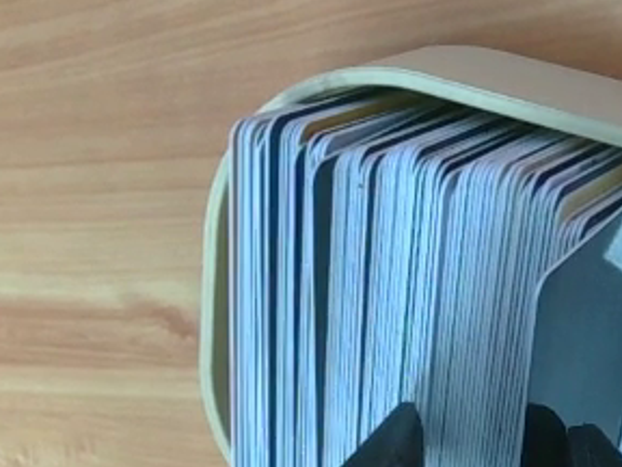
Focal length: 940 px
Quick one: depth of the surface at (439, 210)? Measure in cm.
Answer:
Approximately 12.9cm.
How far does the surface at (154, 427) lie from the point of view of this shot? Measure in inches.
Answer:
I'd estimate 10.5in.
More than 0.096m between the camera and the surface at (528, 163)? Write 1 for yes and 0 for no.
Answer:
1
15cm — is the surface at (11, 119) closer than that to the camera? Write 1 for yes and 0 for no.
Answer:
0
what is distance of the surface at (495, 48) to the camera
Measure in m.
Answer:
The depth is 0.185m.
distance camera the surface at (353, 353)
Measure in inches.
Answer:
5.6in or so.
